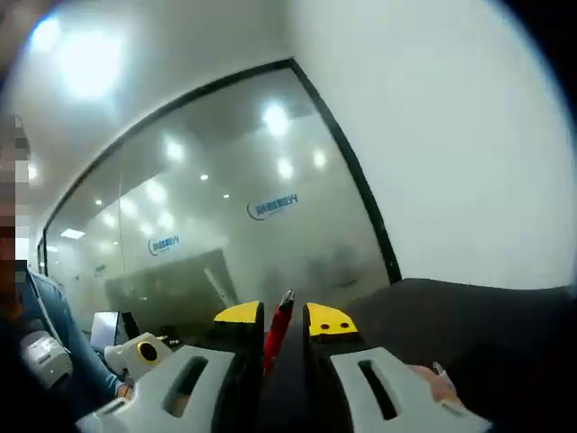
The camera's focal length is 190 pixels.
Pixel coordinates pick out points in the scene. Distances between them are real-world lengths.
* **distance the point at (x=405, y=136) to the point at (x=224, y=237):** 862 mm
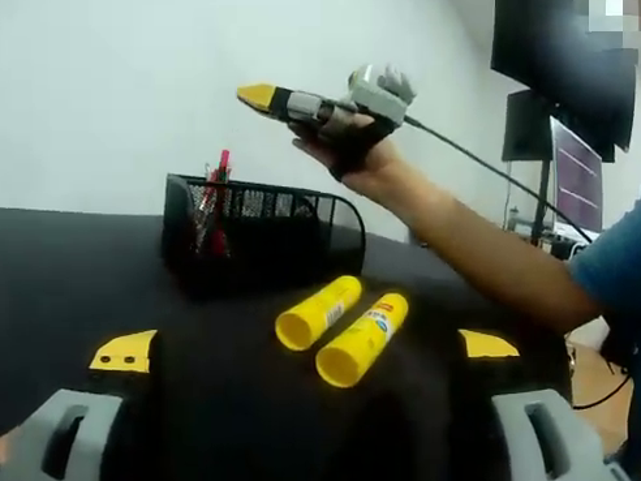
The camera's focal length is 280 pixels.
* **distance the point at (x=201, y=150) to the point at (x=110, y=124):** 221 mm
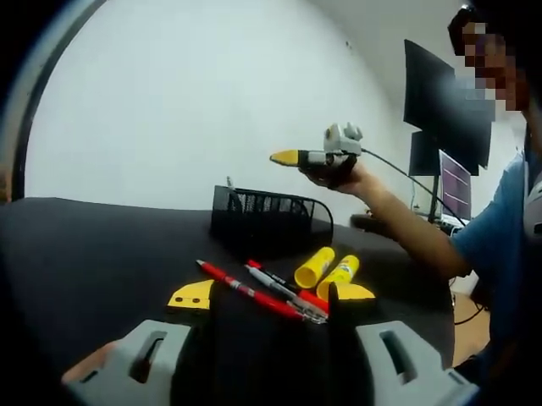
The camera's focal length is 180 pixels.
* **distance the point at (x=306, y=333) to the point at (x=333, y=145):** 319 mm
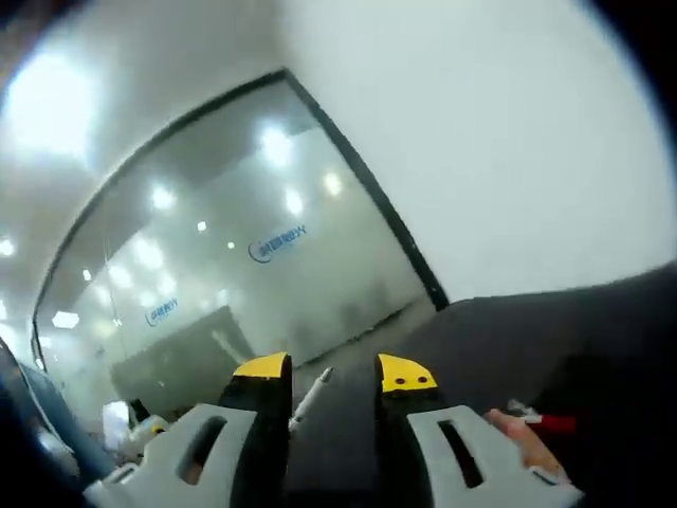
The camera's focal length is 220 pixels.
* **distance the point at (x=175, y=121) to the point at (x=146, y=262):** 901 mm
